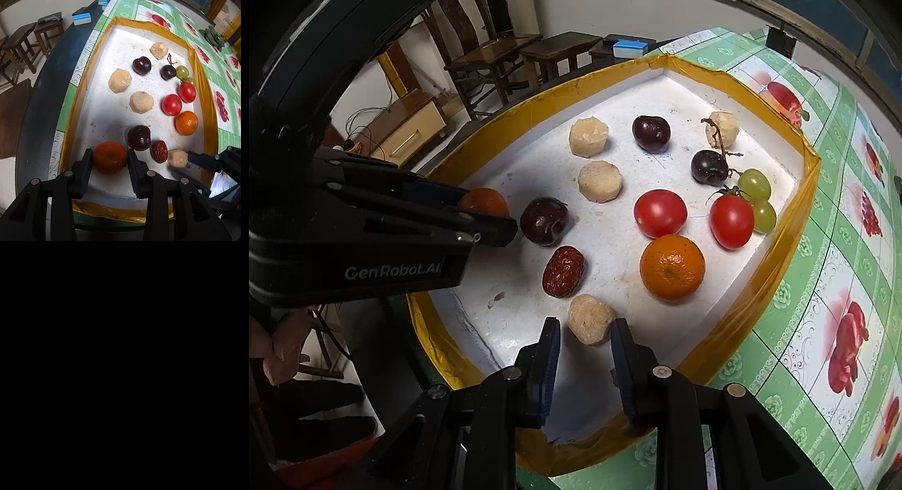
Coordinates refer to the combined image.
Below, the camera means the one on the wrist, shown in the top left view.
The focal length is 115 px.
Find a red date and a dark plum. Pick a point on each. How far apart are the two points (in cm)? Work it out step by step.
Red date: at (159, 151), depth ≈ 12.4 cm
Dark plum: at (139, 138), depth ≈ 11.9 cm
Offset in the image plane ≈ 3.4 cm
Depth offset = 12.4 − 11.9 = 0.5 cm
Distance = √(offset in the image plane² + depth offset²) = √(3.4² + 0.5²) = 3.4 cm
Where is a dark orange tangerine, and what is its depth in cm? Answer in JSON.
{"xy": [109, 158], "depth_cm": 10.3}
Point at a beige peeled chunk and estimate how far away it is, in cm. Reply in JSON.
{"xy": [177, 158], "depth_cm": 12.4}
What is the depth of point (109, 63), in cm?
15.7
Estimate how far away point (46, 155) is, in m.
0.124
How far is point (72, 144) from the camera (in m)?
0.113
